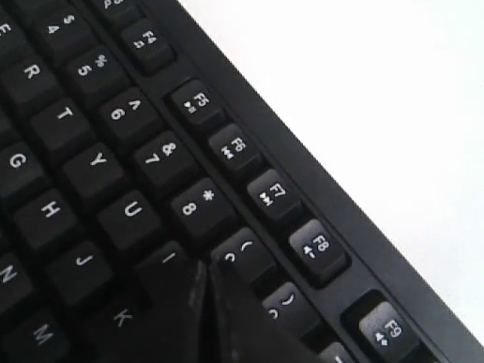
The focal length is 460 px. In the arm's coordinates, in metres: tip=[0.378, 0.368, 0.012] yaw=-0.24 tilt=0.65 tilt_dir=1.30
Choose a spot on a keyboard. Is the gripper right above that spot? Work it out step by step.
Keyboard: pixel (77, 162)
Where the gripper would land: (206, 318)
Error right in the picture: about -0.040 m
Error up in the picture: about 0.044 m
Picture right, in the arm's axes = (cos(yaw), sin(yaw)) = (cos(-0.24), sin(-0.24)) = (0.971, -0.238)
Picture up, in the arm's axes = (-sin(yaw), cos(yaw)) = (0.238, 0.971)
Move = error right * picture right + error up * picture up = -0.040 * (0.971, -0.238) + 0.044 * (0.238, 0.971) = (-0.028, 0.052) m
Goal = tip + move = (0.378, 0.368) + (-0.028, 0.052) = (0.350, 0.420) m
Length of the move = sqrt((-0.028)^2 + 0.052^2) = 0.059 m
Lined up (within 0.02 m)? 0.059 >= 0.02, so no
